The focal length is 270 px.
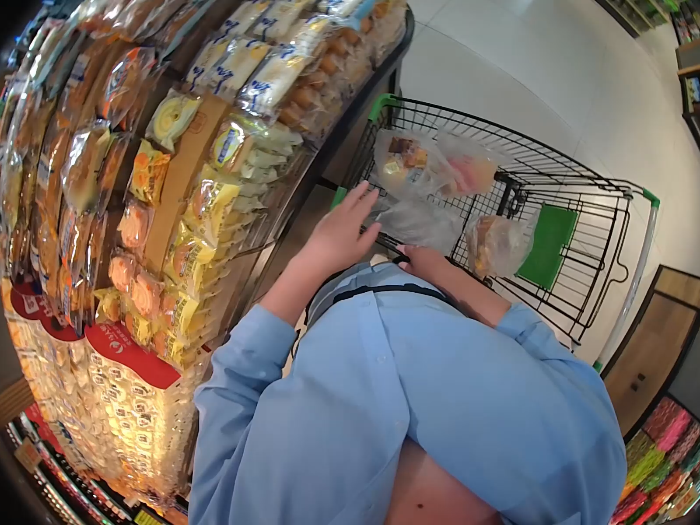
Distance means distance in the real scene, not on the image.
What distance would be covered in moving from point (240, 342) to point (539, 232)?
853mm

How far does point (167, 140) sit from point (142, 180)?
0.286ft

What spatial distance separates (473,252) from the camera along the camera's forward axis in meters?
0.86

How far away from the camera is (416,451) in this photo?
183 mm

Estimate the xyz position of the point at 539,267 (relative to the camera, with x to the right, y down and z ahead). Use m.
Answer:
(0.586, 0.018, 0.685)

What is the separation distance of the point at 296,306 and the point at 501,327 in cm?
31.9

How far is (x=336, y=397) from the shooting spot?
0.25 m

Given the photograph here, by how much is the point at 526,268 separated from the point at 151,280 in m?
1.00

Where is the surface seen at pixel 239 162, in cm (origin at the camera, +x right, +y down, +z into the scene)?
(-19.4, -17.3, 42.0)

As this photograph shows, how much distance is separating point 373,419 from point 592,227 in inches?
30.25

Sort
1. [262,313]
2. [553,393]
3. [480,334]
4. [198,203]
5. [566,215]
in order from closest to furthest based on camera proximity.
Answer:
[553,393]
[480,334]
[262,313]
[198,203]
[566,215]

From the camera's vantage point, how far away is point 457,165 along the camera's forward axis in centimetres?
74.8

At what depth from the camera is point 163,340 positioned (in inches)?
18.60

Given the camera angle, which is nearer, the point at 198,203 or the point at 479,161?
the point at 198,203

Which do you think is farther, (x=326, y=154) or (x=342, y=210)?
(x=326, y=154)

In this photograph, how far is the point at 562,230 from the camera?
0.63 metres

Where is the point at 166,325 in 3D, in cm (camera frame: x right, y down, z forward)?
(-40.8, 13.9, 48.5)

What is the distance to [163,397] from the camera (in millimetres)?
498

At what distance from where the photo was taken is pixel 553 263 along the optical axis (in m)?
0.65

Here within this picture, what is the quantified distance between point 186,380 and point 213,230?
0.44 metres

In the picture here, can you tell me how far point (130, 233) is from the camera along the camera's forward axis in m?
0.41

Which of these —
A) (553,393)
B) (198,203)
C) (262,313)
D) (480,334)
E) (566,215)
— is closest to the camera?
(553,393)

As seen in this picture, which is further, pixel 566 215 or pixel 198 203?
pixel 566 215
